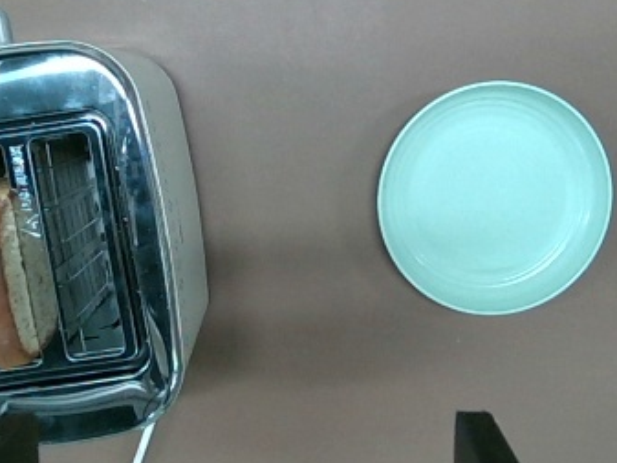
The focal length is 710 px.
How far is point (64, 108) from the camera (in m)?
0.415
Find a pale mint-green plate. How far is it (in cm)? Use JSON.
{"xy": [497, 180], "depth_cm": 60.6}
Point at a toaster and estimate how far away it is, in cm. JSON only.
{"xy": [74, 123], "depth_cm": 41.8}
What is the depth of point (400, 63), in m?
0.599
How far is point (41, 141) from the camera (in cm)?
42.9
